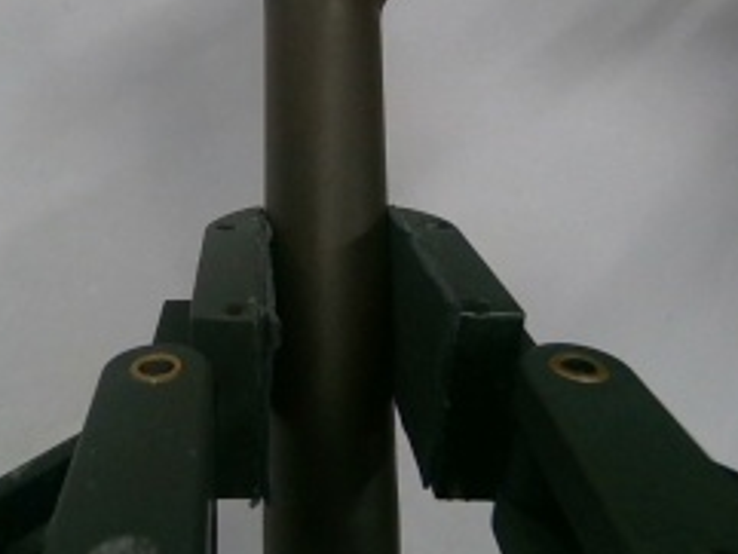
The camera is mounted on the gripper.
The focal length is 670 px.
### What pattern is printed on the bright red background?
The background isn't red; it's plain pale grey.

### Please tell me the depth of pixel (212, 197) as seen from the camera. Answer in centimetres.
17.3 cm

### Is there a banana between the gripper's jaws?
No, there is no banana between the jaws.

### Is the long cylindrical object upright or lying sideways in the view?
It appears upright in the view.

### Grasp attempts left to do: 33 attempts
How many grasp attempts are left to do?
33 attempts

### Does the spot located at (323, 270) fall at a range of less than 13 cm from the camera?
Yes

